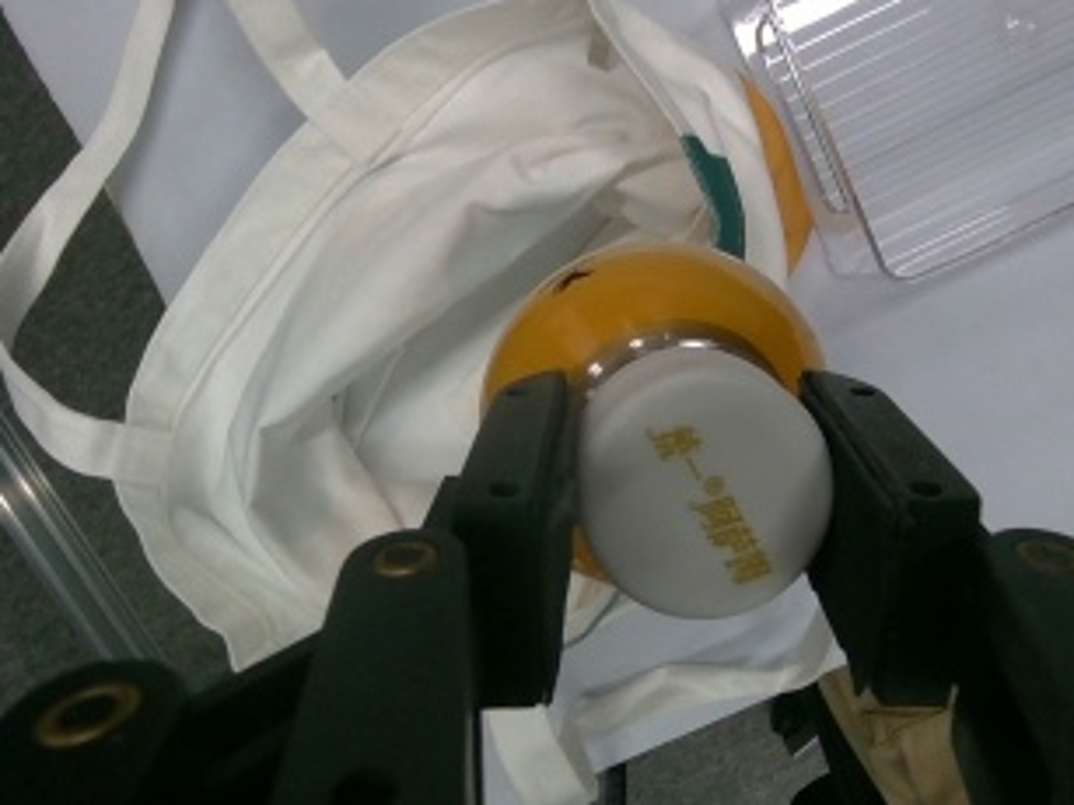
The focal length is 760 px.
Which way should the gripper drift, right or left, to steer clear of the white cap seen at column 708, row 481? left
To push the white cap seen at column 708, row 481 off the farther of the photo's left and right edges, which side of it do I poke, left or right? right
